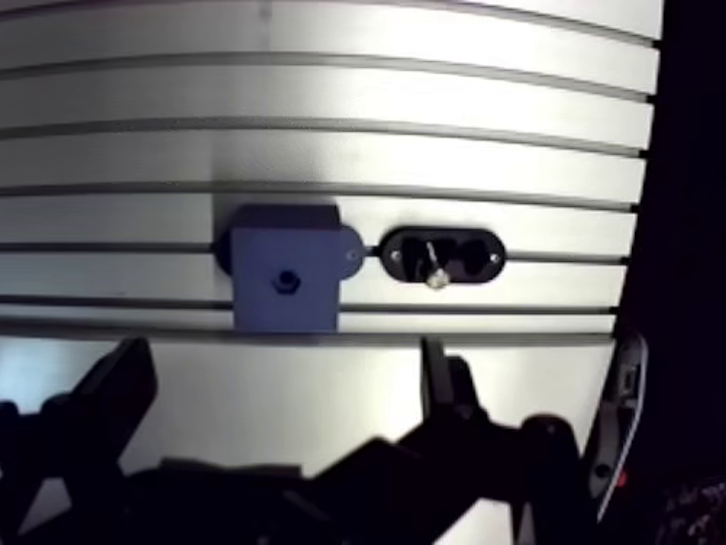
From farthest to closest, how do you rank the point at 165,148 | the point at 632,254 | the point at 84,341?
the point at 632,254
the point at 84,341
the point at 165,148

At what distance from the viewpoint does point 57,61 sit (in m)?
0.37

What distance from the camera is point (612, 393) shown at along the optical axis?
0.51 metres

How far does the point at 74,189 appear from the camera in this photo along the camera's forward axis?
41.2 centimetres

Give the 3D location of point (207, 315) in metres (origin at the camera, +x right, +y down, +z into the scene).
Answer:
(-0.131, 0.036, 0.457)

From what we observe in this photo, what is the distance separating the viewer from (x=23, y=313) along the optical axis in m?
0.44

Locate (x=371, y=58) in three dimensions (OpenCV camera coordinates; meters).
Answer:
(0.006, -0.162, 0.401)

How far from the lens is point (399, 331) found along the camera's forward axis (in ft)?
1.56

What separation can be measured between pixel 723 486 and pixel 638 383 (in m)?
1.95

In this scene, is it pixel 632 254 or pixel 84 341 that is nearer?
pixel 84 341

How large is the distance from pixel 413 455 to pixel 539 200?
38.6cm

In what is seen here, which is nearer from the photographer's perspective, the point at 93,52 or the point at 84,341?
the point at 93,52

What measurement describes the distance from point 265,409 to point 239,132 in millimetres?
239

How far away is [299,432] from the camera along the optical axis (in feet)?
1.61

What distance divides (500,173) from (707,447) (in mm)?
2050

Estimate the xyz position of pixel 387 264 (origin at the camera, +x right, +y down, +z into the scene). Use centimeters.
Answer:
(2.0, -0.6, 44.2)

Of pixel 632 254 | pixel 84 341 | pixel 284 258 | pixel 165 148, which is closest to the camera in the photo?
pixel 284 258

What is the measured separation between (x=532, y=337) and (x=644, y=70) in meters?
0.26

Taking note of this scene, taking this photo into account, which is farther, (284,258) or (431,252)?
(431,252)

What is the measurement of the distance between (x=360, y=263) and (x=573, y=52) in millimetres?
245

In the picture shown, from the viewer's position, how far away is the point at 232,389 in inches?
18.46

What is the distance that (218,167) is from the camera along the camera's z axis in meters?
0.41

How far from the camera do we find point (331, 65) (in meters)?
0.40
